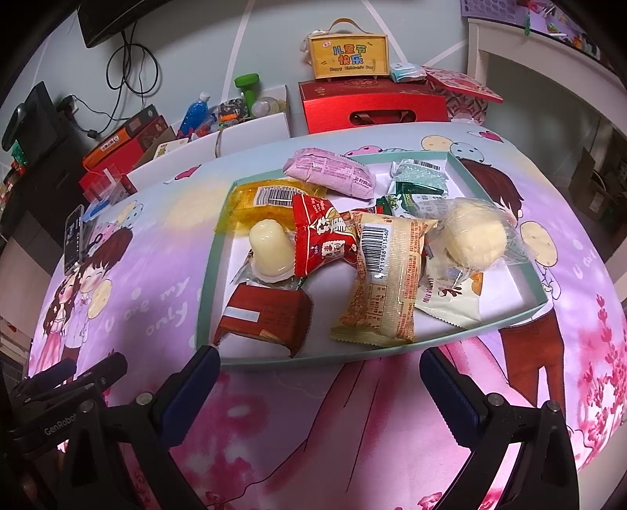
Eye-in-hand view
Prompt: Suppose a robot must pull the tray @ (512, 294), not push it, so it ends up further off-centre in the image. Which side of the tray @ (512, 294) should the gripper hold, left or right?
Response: right

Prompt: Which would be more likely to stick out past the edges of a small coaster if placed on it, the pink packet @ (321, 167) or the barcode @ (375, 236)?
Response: the pink packet

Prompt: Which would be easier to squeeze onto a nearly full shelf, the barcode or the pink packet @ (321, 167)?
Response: the barcode

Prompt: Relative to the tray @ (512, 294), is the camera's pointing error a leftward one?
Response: yes

